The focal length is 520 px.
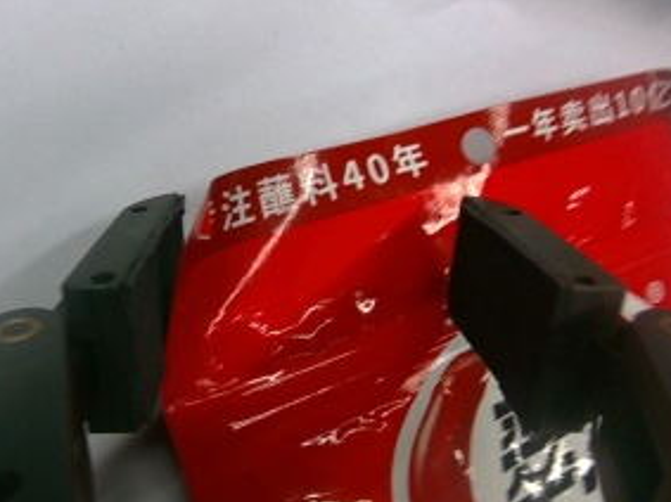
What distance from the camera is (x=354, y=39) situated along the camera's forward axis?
0.13 metres

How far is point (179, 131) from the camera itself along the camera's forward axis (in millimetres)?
110

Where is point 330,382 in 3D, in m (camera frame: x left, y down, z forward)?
(0.001, 0.025, 0.096)

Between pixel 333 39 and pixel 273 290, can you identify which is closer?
pixel 273 290

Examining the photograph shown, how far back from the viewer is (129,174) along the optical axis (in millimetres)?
104

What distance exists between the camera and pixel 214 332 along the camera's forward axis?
0.285ft

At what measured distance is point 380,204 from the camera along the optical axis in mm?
102

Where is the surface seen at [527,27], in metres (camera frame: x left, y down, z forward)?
(-0.055, -0.065, 0.155)

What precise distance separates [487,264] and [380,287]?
0.02m

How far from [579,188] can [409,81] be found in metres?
0.05

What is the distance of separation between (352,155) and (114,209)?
0.05 meters

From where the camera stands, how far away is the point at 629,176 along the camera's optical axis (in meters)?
0.13

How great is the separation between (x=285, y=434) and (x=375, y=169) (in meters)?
0.05

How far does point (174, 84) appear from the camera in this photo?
0.11 meters

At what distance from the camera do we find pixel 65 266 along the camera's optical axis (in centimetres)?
9.5

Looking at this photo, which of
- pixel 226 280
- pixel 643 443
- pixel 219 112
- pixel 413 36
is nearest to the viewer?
pixel 643 443

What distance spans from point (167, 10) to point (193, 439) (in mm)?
96

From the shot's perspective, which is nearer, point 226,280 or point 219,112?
point 226,280

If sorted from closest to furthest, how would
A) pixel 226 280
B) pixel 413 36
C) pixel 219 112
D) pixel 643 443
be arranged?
pixel 643 443 < pixel 226 280 < pixel 219 112 < pixel 413 36

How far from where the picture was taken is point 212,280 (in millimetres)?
84

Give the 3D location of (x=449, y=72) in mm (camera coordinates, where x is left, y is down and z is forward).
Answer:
(-30, -48, 141)

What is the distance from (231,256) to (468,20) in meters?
0.10

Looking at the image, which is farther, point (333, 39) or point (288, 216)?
point (333, 39)
